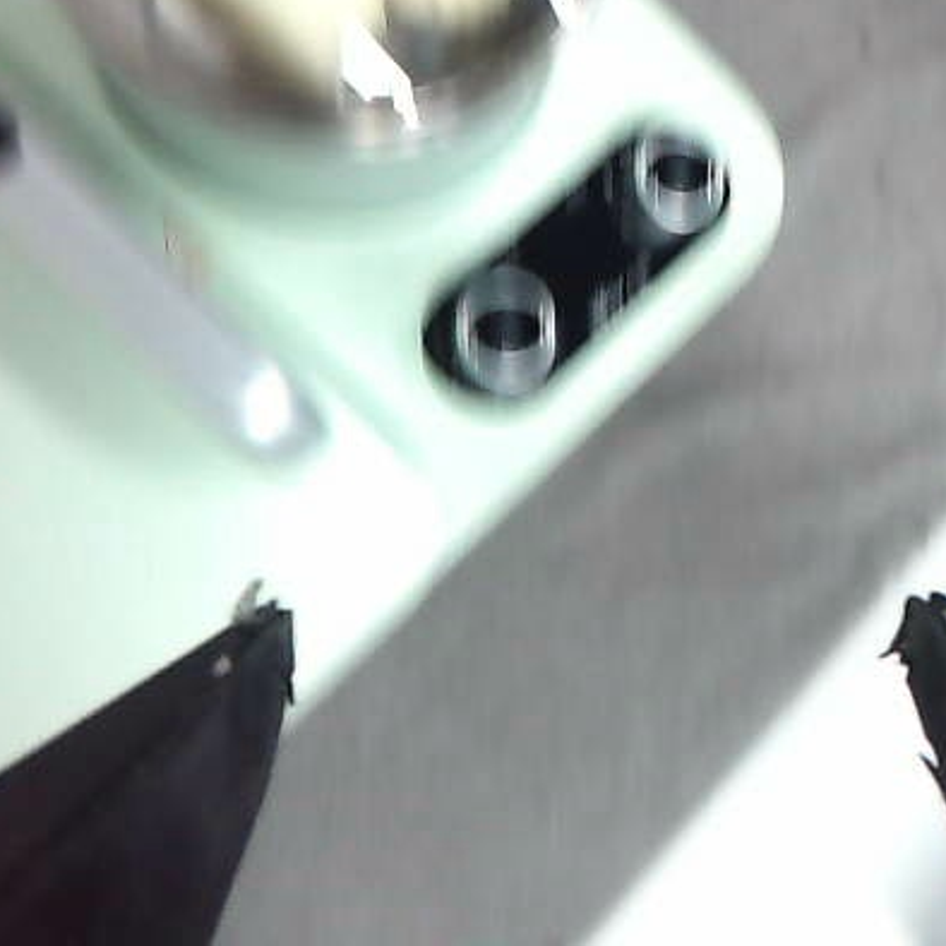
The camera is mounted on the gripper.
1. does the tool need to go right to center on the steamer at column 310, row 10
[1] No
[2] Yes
1
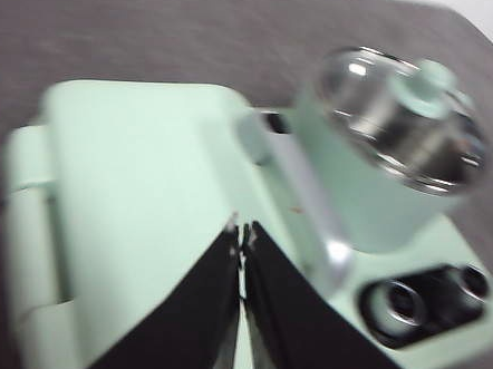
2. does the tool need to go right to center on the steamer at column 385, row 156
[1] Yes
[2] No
1
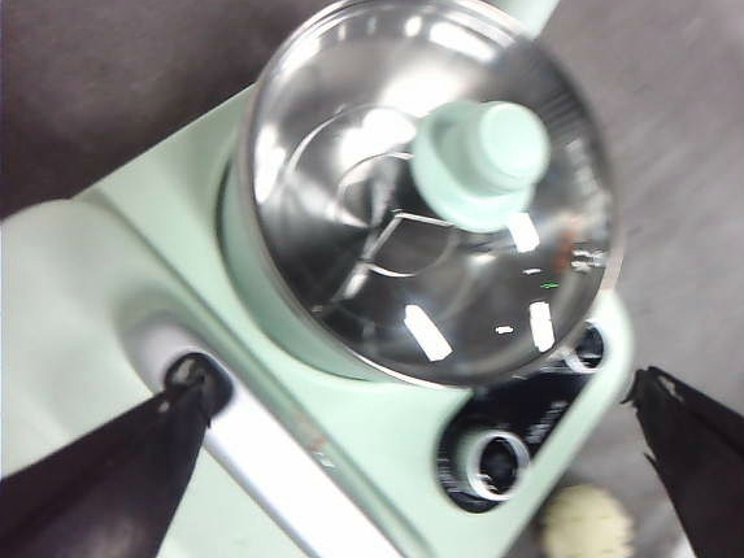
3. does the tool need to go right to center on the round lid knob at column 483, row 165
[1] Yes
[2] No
1
